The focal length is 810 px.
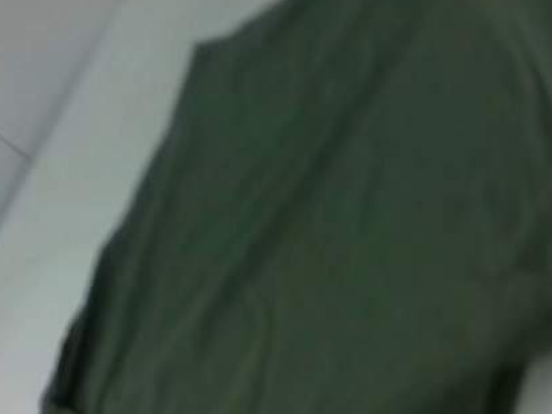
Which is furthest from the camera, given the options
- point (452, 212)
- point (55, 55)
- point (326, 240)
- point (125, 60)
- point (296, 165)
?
point (55, 55)

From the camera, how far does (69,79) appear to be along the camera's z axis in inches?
49.38

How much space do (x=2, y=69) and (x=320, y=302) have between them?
2.956 feet

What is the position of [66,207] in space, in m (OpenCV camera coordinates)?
(-0.231, 0.000, 0.884)

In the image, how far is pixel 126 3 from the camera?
1.30m

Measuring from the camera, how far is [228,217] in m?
0.56

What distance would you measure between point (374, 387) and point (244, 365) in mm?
103

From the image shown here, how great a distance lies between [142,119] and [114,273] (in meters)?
0.26

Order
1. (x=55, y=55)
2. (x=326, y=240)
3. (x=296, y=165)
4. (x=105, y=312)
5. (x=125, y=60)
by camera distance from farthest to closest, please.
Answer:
(x=55, y=55) → (x=125, y=60) → (x=105, y=312) → (x=296, y=165) → (x=326, y=240)

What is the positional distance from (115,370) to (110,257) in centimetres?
14.6

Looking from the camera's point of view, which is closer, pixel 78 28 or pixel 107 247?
pixel 107 247

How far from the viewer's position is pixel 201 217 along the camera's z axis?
1.943 feet

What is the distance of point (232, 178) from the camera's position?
59.4cm

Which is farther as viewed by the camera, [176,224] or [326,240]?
[176,224]

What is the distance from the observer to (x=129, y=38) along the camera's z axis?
1.14 meters

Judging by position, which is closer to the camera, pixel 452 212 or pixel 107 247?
pixel 452 212

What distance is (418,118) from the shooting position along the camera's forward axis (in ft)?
1.52

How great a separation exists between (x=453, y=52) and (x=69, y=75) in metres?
0.89

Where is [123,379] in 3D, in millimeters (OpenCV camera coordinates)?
(-100, 114, 525)

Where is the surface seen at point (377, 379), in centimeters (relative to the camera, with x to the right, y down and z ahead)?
(4.4, 7.5, 35.2)

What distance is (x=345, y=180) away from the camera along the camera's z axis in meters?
0.48

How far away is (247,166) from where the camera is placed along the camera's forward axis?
58.9 cm

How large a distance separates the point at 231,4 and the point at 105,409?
1.645 feet
